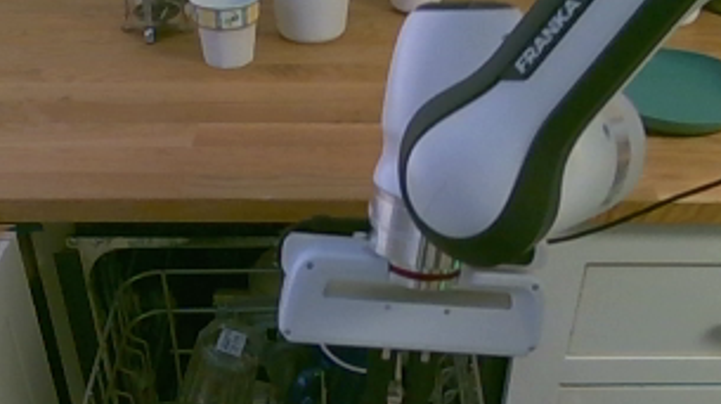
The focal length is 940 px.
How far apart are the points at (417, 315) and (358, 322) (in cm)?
4.4
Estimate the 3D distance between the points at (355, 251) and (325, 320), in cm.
5.6
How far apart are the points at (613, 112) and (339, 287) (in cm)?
22.7
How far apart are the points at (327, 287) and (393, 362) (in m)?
0.085
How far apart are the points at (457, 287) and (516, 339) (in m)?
0.065
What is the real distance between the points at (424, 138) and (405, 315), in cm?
20.2
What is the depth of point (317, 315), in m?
0.695
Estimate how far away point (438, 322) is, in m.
0.702
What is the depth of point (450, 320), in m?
0.702
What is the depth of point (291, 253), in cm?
68.9
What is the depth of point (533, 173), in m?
0.493
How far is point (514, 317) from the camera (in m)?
0.704
